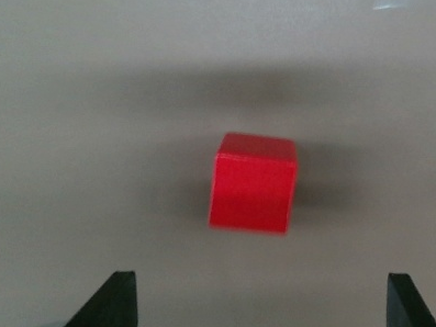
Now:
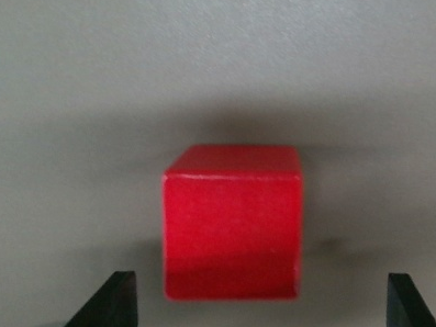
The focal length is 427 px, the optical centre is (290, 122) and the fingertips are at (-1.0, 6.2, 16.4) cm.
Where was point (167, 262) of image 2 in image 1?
[212, 206]
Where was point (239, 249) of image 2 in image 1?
[256, 202]
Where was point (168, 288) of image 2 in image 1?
[211, 220]
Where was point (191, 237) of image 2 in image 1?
[228, 193]
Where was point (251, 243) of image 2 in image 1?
[263, 199]
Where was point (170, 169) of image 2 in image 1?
[219, 150]
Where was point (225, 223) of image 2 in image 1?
[250, 187]
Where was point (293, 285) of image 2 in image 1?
[285, 227]
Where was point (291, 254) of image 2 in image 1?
[286, 209]
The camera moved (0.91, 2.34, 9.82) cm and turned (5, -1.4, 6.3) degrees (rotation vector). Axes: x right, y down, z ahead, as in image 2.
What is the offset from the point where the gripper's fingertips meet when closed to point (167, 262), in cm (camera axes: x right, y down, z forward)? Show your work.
Same point in image 1: (212, 206)
Lens distortion: small
With the camera's turn undone = (212, 206) rotated by (-5, 1.4, -6.3) degrees = (233, 253)
Shift in x = 233 - 167 = 66 px
Pixels from centre = 233 - 290 = -57 px
Depth = (focal length * move right - pixels from centre * move ahead) / shift = (427 * 0.91 - (-57) * 9.82) / 66 = (388.57 - (-559.74)) / 66 = 948.31 / 66 = 14.4 cm
Right of the camera = (x - centre x) * depth / focal length = (167 - 290) * 14.4 / 427 = -4.1 cm
Down from the camera = (y - centre y) * depth / focal length = (262 - 122) * 14.4 / 427 = 4.7 cm
Offset = (right, down, depth) - fingertips = (-4.1, 4.7, 14.4) - (-1.0, 6.2, 16.4) = (-3.1, -1.5, -2.0) cm
If I closed now, would that point be between the fingertips? maybe
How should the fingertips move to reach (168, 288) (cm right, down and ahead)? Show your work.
Same point in image 1: (211, 220)
Lens distortion: small
With the camera's turn undone = (211, 220) rotated by (-5, 1.4, -6.3) degrees = (233, 267)
Shift in x = 233 - 168 = 65 px
Pixels from centre = 233 - 290 = -57 px
Depth = (focal length * move right - pixels from centre * move ahead) / shift = (427 * 0.91 - (-57) * 9.82) / 65 = (388.57 - (-559.74)) / 65 = 948.31 / 65 = 14.6 cm
Right of the camera = (x - centre x) * depth / focal length = (168 - 290) * 14.6 / 427 = -4.2 cm
Down from the camera = (y - centre y) * depth / focal length = (288 - 122) * 14.6 / 427 = 5.7 cm
Offset = (right, down, depth) - fingertips = (-4.2, 5.7, 14.6) - (-1.0, 6.2, 16.4) = (-3.2, -0.5, -1.8) cm
If I closed now, would that point be between the fingertips? maybe
